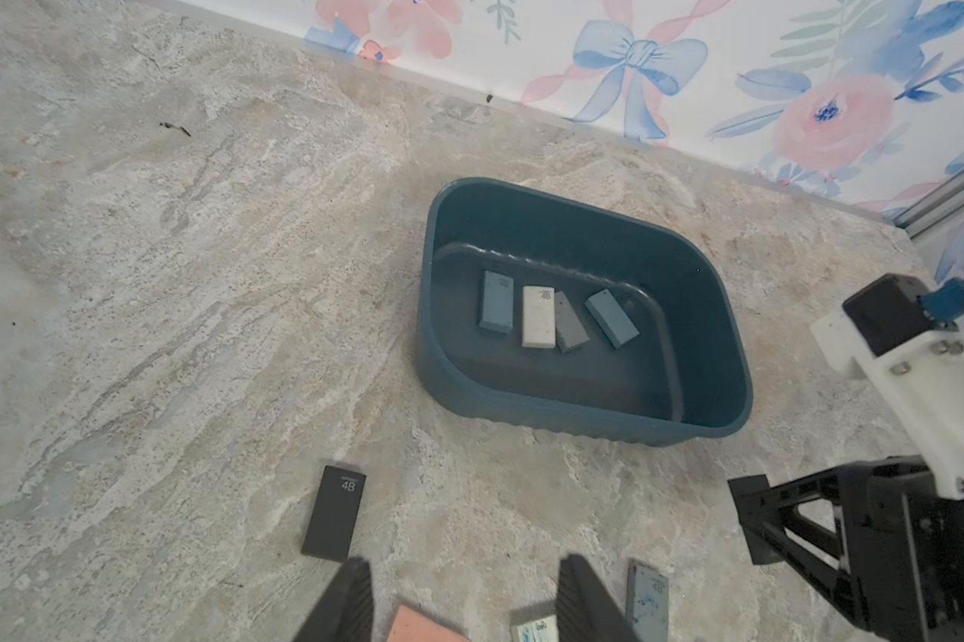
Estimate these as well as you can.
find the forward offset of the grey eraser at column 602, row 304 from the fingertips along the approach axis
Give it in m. 0.312 m
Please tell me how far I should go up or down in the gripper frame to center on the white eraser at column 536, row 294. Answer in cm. 9.9 cm down
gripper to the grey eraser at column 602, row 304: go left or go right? right
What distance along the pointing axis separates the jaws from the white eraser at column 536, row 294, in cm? 29.0 cm
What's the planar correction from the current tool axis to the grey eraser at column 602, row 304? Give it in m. 0.112 m right / 0.119 m down
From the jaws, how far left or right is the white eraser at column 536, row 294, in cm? 5.3 cm right
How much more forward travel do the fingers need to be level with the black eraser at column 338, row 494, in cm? 14.7 cm
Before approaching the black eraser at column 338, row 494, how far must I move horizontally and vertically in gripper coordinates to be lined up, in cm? 7.4 cm left / 14.2 cm down
